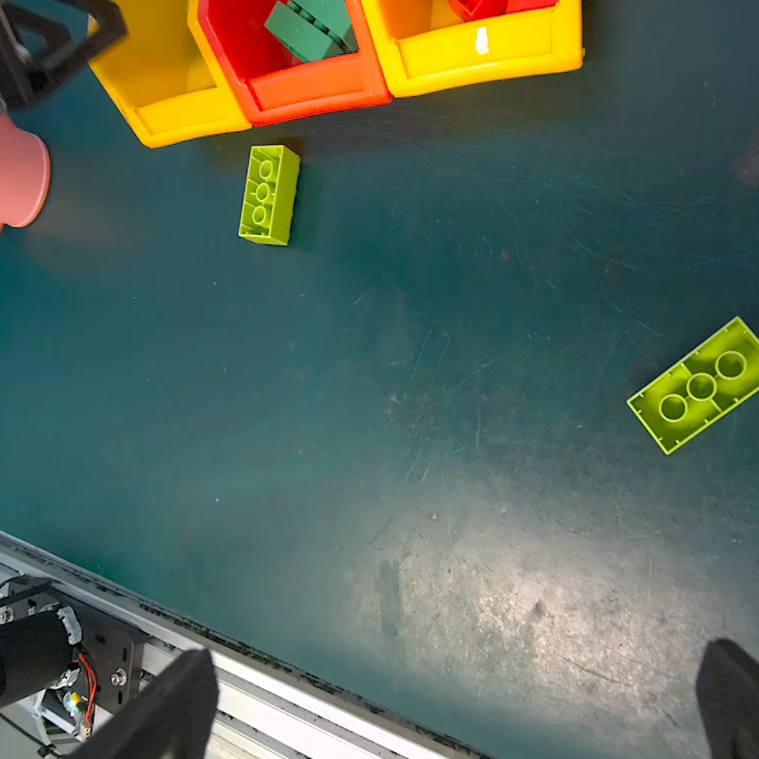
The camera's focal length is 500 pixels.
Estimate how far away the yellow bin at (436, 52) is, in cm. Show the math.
True size ≈ 11.9 cm
Edge pixels: (374, 40), (581, 40)
Size in the image = 581 − 374 = 207 px
Distance = focal length × true size / size in the image = 500 × 11.9 / 207 = 28.7 cm
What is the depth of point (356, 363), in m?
0.35
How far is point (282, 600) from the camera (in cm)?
37.2
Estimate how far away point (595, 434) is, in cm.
28.4
